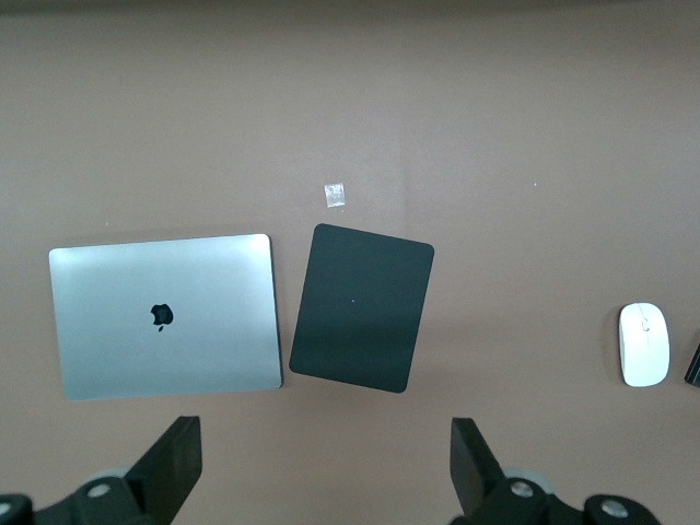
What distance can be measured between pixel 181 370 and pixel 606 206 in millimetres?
610

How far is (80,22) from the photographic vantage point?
0.56 metres

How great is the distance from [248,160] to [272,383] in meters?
0.30

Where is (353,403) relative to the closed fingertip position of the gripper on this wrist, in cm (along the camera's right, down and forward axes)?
(1.1, 12.4, 41.6)

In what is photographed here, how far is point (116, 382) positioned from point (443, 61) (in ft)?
2.02

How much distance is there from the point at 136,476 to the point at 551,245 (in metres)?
0.56

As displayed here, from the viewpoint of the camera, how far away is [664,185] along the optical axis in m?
0.55

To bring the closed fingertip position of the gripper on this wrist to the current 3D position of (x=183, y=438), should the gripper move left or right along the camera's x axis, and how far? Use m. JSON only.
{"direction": "left", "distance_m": 0.045}

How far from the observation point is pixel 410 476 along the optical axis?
1.920ft

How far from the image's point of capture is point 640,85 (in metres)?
0.54

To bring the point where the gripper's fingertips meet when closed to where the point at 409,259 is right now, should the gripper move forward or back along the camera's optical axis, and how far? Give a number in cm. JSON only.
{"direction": "forward", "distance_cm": 40.1}

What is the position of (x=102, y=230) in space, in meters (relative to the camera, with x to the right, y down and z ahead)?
(-0.342, -0.051, 0.574)

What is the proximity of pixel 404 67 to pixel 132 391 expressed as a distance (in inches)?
22.38

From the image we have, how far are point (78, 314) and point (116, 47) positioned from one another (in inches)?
14.22

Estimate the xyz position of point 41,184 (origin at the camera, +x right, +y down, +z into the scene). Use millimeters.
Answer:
(-425, -113, 572)

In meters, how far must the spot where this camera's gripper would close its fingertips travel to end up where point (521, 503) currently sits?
0.08

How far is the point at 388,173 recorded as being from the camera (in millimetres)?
559

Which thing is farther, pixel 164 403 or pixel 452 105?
pixel 164 403

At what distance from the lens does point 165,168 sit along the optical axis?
56.6 centimetres

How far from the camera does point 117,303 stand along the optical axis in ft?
1.87

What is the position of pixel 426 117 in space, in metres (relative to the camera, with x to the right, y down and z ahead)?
(0.095, -0.196, 0.553)

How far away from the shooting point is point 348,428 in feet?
1.91

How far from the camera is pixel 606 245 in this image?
559 millimetres
